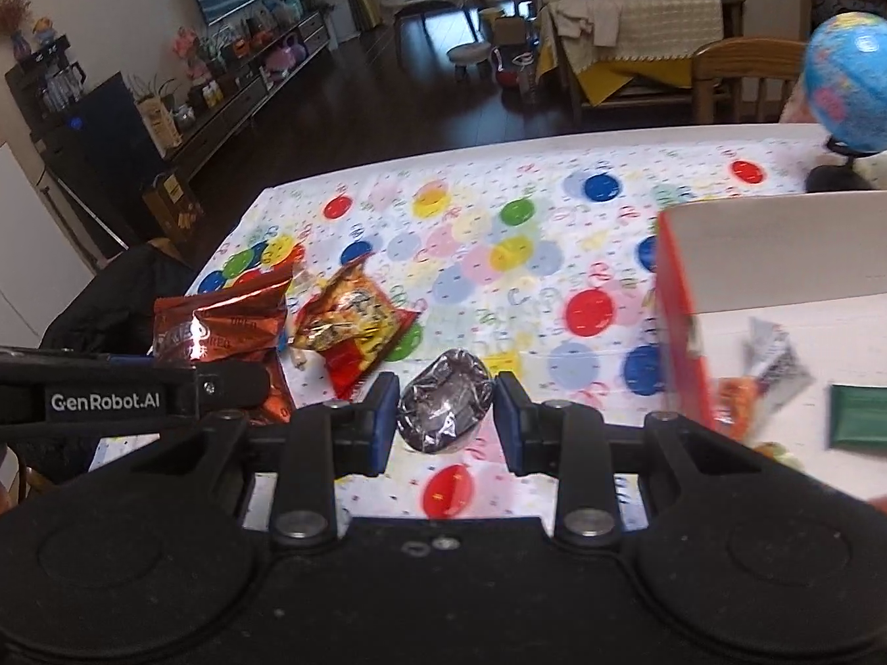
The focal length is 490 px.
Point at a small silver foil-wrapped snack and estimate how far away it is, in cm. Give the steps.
Position in the image: (442, 403)
Edge pixels: (404, 440), (486, 368)
Span in the image = √((486 − 404)² + (440 − 368)²) = 109 px
Real span ≈ 2.9 cm
Depth = focal length × real span ÷ span in the image = 490 × 2.9 ÷ 109 = 13.0 cm
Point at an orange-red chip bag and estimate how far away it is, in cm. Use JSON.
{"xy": [353, 321], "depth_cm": 37.1}
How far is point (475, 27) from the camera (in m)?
3.558
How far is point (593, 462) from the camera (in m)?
0.073
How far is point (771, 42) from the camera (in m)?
0.689
